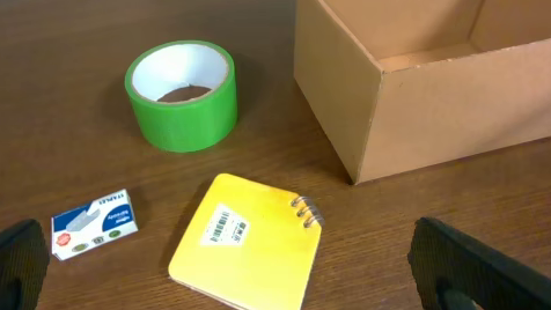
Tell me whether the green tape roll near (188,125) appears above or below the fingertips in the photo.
In the photo, the green tape roll near (188,125) is above the fingertips.
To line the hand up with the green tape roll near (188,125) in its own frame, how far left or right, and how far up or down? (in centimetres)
You'd move 3 centimetres left and 7 centimetres down.
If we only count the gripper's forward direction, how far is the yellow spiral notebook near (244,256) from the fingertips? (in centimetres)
Estimated 9 centimetres.
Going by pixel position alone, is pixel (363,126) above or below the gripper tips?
Pixel (363,126) appears above the gripper tips in the photo.
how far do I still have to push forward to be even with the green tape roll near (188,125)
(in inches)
7 inches along the approach axis.
